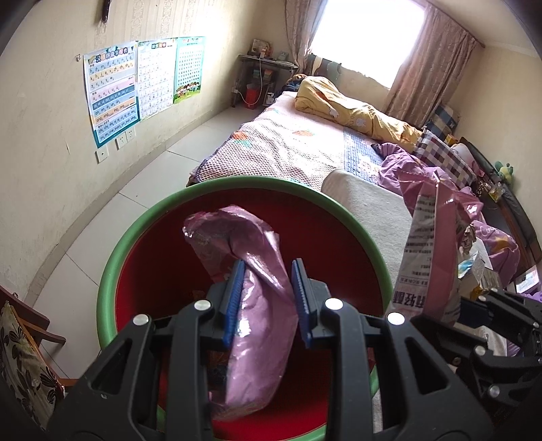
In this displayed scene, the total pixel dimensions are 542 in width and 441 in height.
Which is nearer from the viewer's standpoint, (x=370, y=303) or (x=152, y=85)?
(x=370, y=303)

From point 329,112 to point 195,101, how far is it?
48.43 inches

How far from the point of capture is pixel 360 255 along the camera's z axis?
19.2 centimetres

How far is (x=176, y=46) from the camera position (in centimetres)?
104.7

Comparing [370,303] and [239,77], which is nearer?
[370,303]

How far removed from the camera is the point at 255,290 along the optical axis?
0.112m

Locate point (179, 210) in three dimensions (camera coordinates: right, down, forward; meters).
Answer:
(-0.081, -0.002, 0.174)

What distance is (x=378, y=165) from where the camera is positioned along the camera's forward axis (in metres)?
1.214

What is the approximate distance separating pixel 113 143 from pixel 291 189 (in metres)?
1.343

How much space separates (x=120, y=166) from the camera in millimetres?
1132

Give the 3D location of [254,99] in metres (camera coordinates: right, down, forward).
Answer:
(-0.198, -1.452, 2.409)

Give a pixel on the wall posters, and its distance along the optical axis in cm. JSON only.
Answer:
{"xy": [112, 88], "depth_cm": 77.1}

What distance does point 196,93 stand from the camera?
1.644 metres

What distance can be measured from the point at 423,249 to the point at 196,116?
2158mm

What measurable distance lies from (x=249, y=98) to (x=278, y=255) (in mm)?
2736

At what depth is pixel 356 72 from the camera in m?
2.064

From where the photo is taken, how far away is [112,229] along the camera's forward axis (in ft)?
3.275

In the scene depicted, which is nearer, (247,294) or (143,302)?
(247,294)

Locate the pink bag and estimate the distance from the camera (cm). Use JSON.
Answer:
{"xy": [251, 326], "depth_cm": 9.9}
